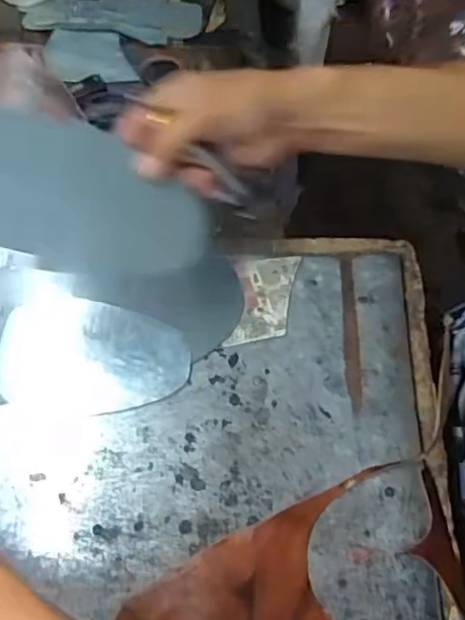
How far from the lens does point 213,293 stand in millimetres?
524

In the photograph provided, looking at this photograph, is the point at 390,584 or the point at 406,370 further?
the point at 406,370

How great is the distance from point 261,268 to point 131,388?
0.516 feet

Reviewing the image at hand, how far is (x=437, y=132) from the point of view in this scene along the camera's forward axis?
0.43 meters

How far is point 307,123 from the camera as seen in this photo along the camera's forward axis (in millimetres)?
421

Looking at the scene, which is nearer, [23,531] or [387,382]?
[23,531]

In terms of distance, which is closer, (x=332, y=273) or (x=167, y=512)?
(x=167, y=512)

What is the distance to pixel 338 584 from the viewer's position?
0.45 metres

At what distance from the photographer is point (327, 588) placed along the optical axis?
45.1 cm

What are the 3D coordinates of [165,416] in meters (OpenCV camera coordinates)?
(-0.056, 0.089, 0.486)

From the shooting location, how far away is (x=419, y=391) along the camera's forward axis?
51.6 cm

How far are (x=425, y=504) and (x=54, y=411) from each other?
0.30 m

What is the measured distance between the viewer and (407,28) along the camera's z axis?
67.22 inches

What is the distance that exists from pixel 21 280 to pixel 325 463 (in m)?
0.30

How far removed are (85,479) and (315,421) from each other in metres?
0.19

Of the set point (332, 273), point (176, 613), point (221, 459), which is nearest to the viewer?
point (176, 613)

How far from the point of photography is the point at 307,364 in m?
0.51

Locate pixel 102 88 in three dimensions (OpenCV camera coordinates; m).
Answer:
(-0.142, -0.241, 0.633)

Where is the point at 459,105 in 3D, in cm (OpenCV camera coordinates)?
(15.3, -13.9, 42.5)

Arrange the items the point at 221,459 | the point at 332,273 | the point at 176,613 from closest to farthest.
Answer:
1. the point at 176,613
2. the point at 221,459
3. the point at 332,273

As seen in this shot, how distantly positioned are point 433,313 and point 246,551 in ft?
4.69

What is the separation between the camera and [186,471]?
47.3 cm

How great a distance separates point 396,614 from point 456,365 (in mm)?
233
